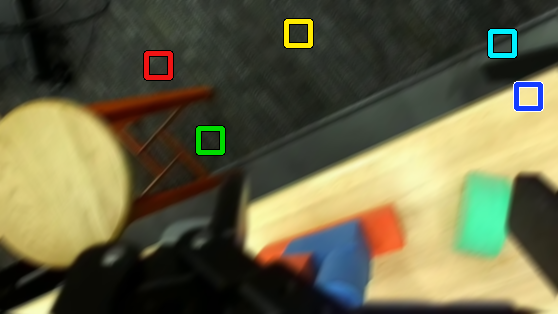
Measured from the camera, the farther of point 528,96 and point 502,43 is point 502,43.
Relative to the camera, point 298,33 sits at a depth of 146 centimetres.
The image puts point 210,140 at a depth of 159 centimetres.
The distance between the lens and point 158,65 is 158 centimetres.
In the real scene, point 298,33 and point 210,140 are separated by 45 centimetres, point to point.
